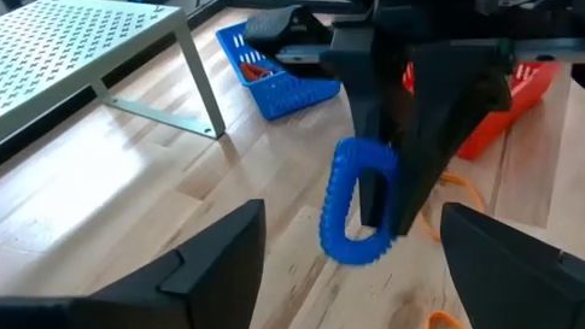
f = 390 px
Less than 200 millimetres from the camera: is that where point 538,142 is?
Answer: No.
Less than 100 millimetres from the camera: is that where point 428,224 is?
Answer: No.
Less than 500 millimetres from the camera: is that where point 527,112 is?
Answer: Yes.
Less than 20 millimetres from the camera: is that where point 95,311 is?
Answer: No.
